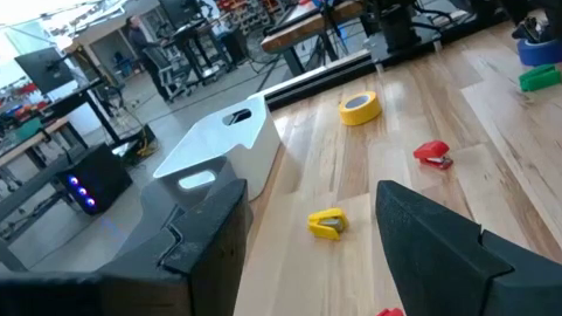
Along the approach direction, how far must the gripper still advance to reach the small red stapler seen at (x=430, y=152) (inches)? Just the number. 10.9
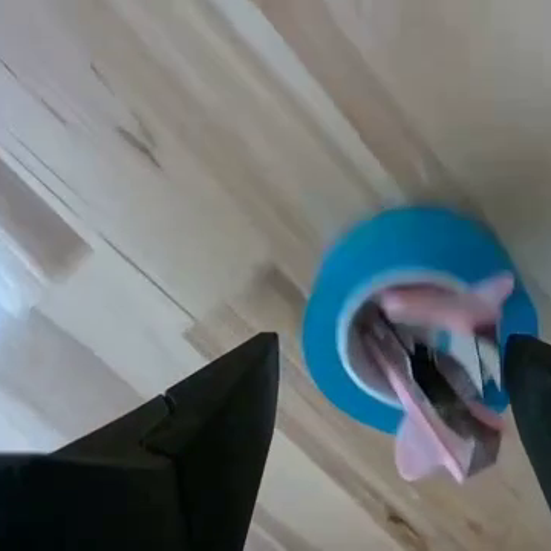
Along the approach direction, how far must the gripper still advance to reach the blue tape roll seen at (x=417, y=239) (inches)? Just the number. 1.4
